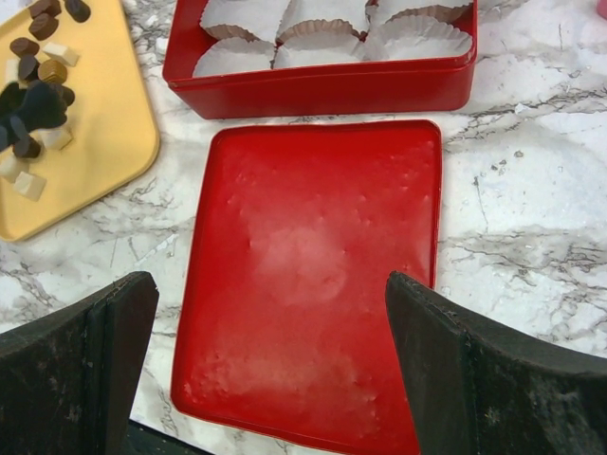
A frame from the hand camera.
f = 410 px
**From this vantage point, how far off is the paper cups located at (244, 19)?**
The distance between the camera and the paper cups located at (244, 19) comes out to 393 mm.

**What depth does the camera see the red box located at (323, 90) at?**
From the viewpoint of this photo, the red box located at (323, 90) is 323 mm away.

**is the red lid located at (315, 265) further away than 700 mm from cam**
nope

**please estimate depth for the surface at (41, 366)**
From where the picture was taken, the surface at (41, 366) is about 78 mm away.

